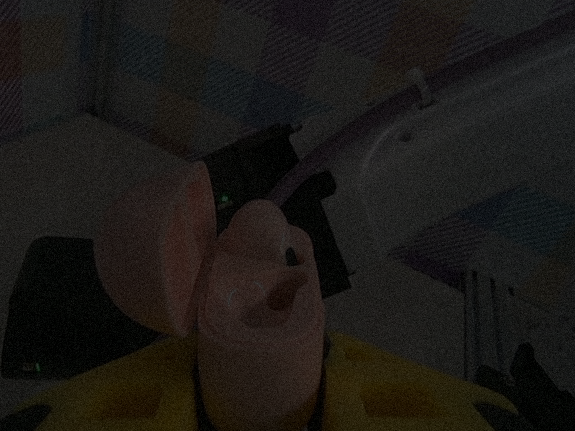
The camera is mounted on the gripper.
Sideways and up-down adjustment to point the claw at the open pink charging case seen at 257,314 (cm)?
0.1 to the left; 1.9 up
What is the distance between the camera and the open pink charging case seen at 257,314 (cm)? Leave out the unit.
7.7
